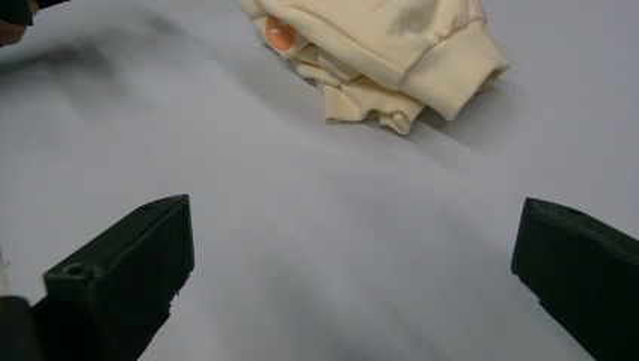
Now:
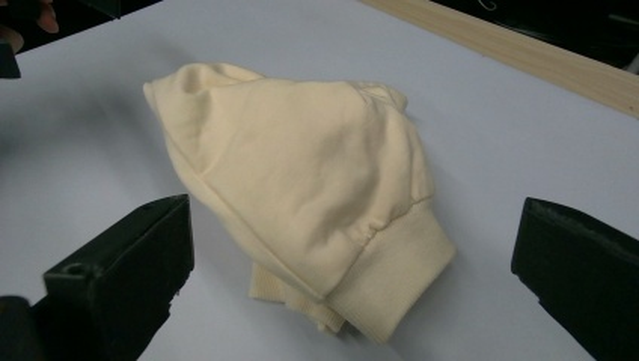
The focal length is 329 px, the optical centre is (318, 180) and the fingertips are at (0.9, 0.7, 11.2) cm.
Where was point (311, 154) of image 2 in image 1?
out of view
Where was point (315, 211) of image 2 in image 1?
[392, 9]
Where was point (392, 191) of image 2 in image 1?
[453, 6]
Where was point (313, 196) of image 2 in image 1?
[389, 1]
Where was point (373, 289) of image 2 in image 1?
[444, 73]
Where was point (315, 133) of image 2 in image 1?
out of view
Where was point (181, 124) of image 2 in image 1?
out of view
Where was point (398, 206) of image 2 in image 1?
[458, 19]
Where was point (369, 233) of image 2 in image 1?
[436, 39]
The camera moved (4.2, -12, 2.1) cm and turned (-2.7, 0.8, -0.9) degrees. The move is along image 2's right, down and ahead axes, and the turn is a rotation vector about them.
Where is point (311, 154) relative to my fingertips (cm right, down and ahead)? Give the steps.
Match in image 1: out of view, so can't triangulate
Depth ≈ 17.0 cm
Right of the camera = (x − centre x) × depth ÷ focal length = (311 − 318) × 17.0 ÷ 329 = -0.4 cm
Down from the camera = (y − centre y) × depth ÷ focal length = (154 − 180) × 17.0 ÷ 329 = -1.3 cm
From the fingertips = (right, down, depth) − fingertips = (-0.4, -1.3, 17.0) − (0.9, 0.7, 11.2) = (-1.3, -2.0, 5.8) cm
Is that point where the fingertips would close? no
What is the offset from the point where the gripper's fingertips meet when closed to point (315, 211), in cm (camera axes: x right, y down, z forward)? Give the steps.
Match in image 1: (392, 9)
Lens distortion: small
With the camera's turn undone = (392, 9) rotated by (2.7, -0.8, 0.9) degrees = (392, -9)
Shift in y = -9 − 211 = -220 px
Pixels from centre = -9 − 180 = -189 px
Depth = (focal length × move down − pixels from centre × move ahead) ÷ shift = (329 × (-12) − (-189) × 2.1) ÷ (-220) = (-3948 − (-396.9)) ÷ (-220) = -3551.1 ÷ (-220) = 16.1 cm
Right of the camera = (x − centre x) × depth ÷ focal length = (315 − 318) × 16.1 ÷ 329 = -0.1 cm
Down from the camera = (y − centre y) × depth ÷ focal length = (211 − 180) × 16.1 ÷ 329 = 1.5 cm
From the fingertips = (right, down, depth) − fingertips = (-0.1, 1.5, 16.1) − (0.9, 0.7, 11.2) = (-1.0, 0.8, 4.9) cm
Is that point where the fingertips would close? no
